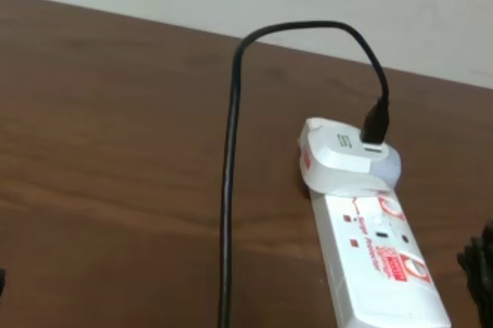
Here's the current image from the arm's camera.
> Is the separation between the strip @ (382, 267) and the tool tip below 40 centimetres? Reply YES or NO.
YES
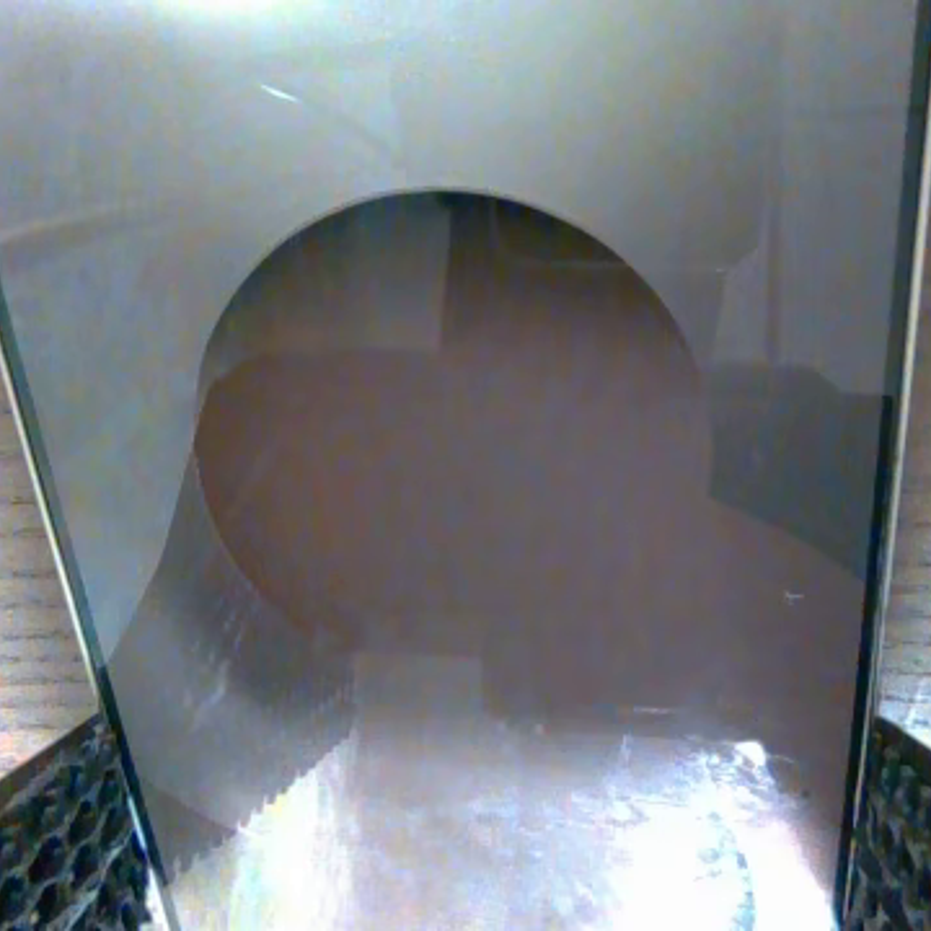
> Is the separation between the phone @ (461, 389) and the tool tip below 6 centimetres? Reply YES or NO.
YES
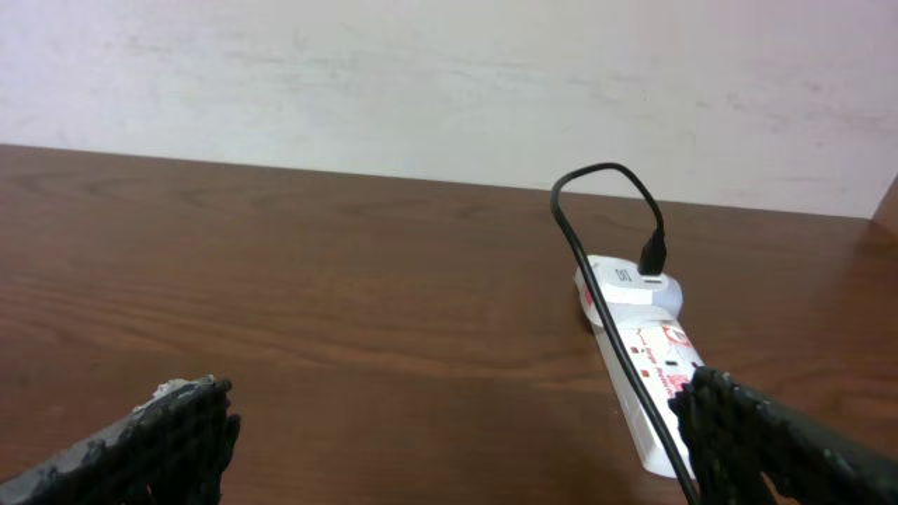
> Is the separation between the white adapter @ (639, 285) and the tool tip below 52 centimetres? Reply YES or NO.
YES
